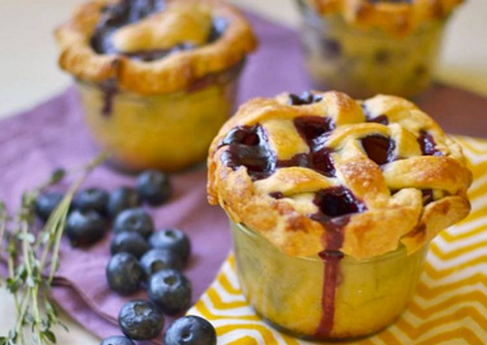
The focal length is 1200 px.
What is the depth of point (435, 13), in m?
0.544
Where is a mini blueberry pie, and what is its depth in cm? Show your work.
Position in the image: (334, 206)
Opposite edges: (270, 321), (396, 97)
Span in the image = sqrt((396 - 270)^2 + (321 - 97)^2) = 257 px
Actual span: about 9.0 cm
Distance = focal length * actual span / span in the image = 1200 * 9.0 / 257 = 42.0 cm
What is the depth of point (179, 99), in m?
0.519
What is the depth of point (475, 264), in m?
0.459
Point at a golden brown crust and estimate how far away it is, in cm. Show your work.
Position in the image: (351, 173)
Opposite edges: (209, 171), (470, 183)
Span in the image = sqrt((470 - 209)^2 + (183 - 171)^2) = 261 px
Actual span: about 9.0 cm
Distance = focal length * actual span / span in the image = 1200 * 9.0 / 261 = 41.4 cm
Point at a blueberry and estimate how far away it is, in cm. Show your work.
Position in the image: (141, 320)
Opposite edges: (118, 313), (162, 327)
Span in the image = sqrt((162 - 118)^2 + (327 - 313)^2) = 46 px
Actual span: about 1.7 cm
Distance = focal length * actual span / span in the image = 1200 * 1.7 / 46 = 44.3 cm
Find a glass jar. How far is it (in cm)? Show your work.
Position in the image: (308, 285)
Opposite edges: (238, 275), (411, 297)
Span in the image = sqrt((411 - 238)^2 + (297 - 275)^2) = 174 px
Actual span: about 6.2 cm
Distance = focal length * actual span / span in the image = 1200 * 6.2 / 174 = 42.8 cm
